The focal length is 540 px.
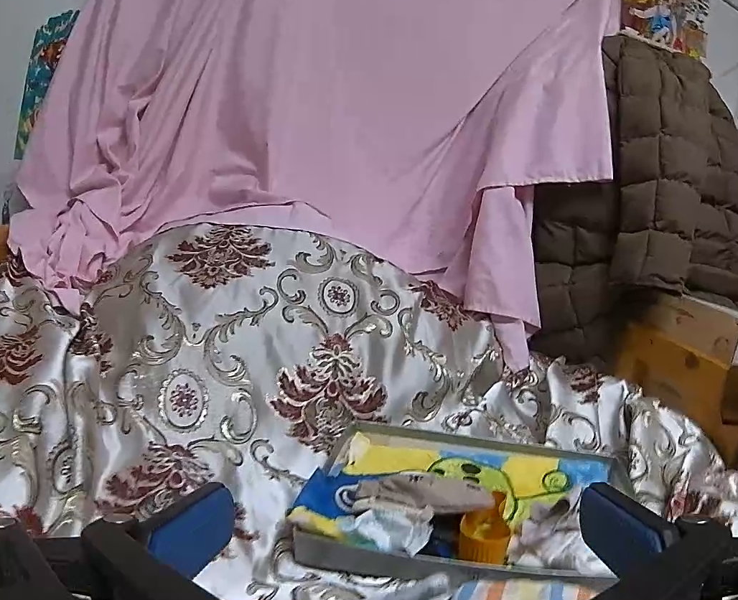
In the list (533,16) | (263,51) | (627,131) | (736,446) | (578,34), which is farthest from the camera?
(533,16)

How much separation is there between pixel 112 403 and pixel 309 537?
1.021 ft

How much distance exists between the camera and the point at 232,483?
537 mm

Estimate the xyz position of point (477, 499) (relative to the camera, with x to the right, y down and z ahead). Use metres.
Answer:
(0.103, 0.191, 0.483)

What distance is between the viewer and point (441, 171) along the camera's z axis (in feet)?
3.869

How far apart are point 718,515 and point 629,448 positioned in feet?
0.537

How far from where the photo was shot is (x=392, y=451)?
0.660 meters

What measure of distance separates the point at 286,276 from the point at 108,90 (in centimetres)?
67.9

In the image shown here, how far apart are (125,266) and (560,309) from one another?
0.739 m

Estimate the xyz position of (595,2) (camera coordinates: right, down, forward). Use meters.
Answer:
(0.554, -0.780, 1.136)

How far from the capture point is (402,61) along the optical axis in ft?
3.745

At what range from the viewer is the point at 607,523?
11.3cm

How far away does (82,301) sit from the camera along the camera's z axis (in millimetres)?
730

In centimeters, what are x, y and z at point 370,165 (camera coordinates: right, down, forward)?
(0.0, -29.9, 117.1)

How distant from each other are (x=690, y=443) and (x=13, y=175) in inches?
57.76

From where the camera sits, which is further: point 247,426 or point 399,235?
point 399,235

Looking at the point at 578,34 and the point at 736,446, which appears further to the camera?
the point at 578,34

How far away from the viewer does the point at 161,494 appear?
1.531 ft

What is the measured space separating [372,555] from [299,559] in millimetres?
73

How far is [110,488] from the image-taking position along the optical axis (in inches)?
18.35

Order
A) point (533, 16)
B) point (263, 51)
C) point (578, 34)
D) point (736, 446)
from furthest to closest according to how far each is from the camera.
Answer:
1. point (533, 16)
2. point (263, 51)
3. point (578, 34)
4. point (736, 446)

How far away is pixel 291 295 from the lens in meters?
0.789
